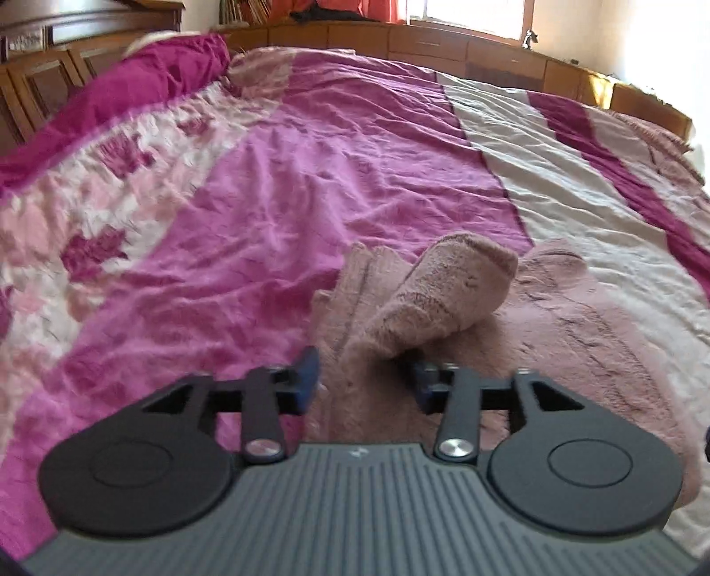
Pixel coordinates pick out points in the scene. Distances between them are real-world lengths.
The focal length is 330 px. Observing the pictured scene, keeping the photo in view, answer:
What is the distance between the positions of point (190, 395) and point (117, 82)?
0.705m

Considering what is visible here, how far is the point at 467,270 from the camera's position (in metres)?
0.158

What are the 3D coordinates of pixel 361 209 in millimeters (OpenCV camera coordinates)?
(2, -69, 355)

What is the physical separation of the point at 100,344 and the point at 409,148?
0.503m

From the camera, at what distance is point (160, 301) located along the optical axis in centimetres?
23.4

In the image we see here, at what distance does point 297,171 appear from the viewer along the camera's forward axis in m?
0.405

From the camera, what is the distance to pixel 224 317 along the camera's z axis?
0.739 ft

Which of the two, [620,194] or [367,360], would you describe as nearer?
[367,360]

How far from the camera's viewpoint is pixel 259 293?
24.7cm

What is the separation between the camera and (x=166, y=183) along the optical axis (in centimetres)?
38.4

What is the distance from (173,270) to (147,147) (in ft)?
1.203

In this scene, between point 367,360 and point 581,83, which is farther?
point 581,83

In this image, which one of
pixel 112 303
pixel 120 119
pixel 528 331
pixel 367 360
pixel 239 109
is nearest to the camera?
pixel 367 360

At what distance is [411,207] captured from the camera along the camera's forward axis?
0.361 meters

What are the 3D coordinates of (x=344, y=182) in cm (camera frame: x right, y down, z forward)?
(-1.9, -11.0, 38.8)

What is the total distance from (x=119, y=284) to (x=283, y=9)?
7.510 feet

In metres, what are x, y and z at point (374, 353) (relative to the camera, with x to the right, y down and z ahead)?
(0.006, 0.034, 0.136)

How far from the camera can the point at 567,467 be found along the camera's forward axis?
4.6cm

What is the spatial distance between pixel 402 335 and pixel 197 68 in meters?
0.974

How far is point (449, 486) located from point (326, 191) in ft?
1.068

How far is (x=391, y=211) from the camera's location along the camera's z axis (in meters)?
0.350

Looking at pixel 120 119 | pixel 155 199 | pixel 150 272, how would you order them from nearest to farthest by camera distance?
pixel 150 272 < pixel 155 199 < pixel 120 119
